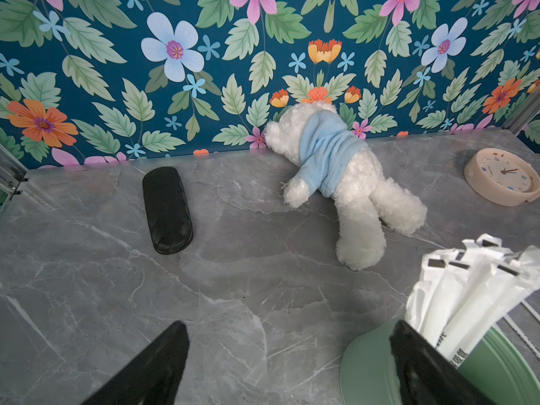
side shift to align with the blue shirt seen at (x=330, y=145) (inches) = right: 2.3
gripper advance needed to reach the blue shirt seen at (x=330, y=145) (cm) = 30.5
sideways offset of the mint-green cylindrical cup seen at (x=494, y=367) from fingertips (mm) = right: 162
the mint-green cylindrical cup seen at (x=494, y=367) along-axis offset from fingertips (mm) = 44
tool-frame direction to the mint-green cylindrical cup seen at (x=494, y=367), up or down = down
